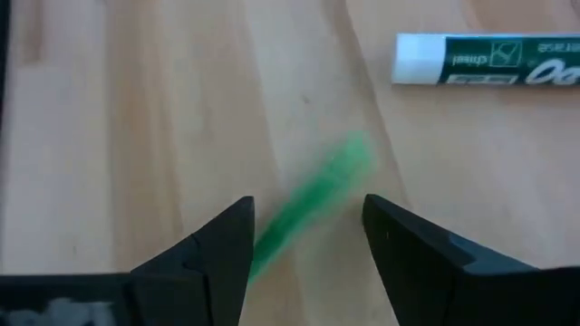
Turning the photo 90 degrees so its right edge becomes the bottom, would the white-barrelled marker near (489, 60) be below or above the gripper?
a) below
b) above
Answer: a)
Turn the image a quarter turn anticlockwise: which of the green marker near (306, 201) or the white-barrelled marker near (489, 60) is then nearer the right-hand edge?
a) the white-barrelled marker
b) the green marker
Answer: b)
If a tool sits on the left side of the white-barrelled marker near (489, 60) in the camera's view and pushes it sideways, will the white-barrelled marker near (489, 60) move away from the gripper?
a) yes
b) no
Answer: a)
